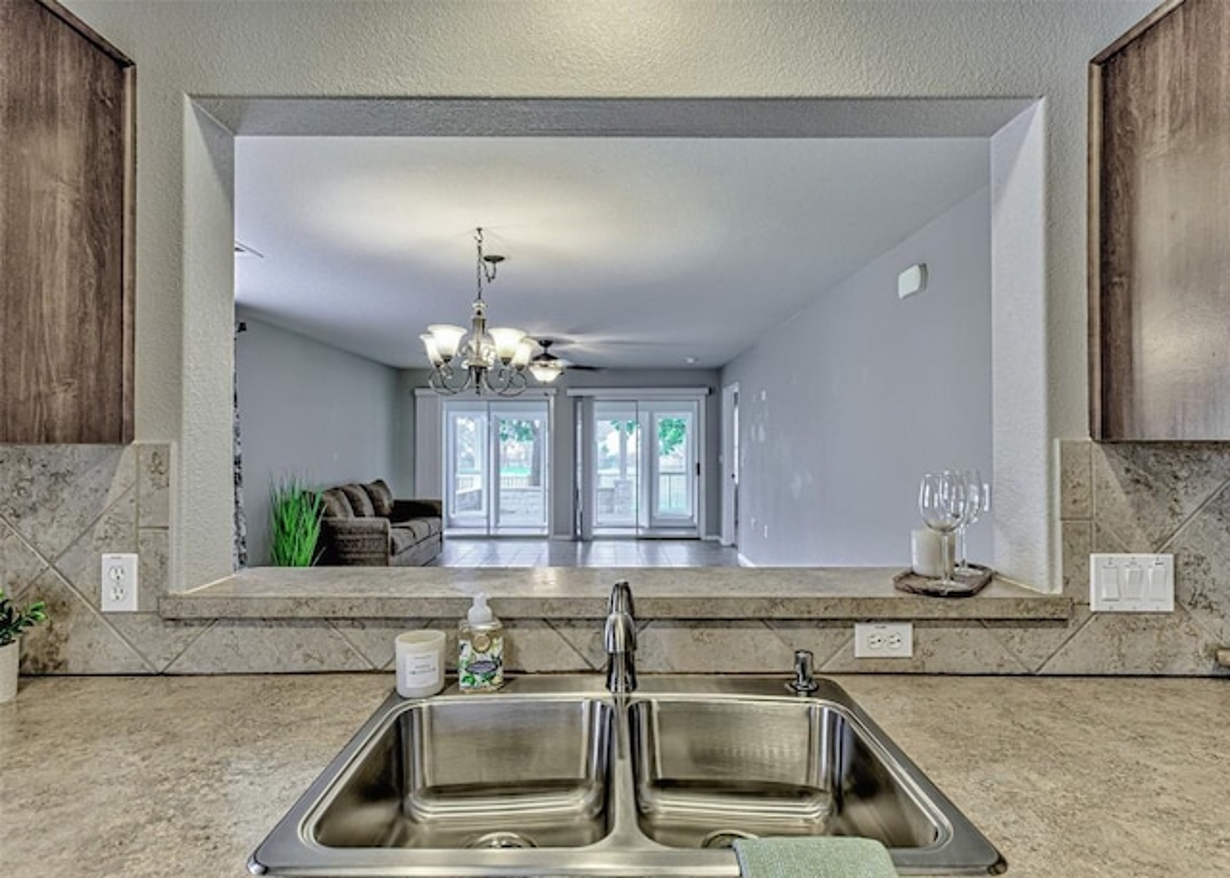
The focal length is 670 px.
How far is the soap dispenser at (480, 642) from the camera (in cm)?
128.8
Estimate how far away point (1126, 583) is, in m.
1.373
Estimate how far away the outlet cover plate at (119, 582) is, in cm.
137.5
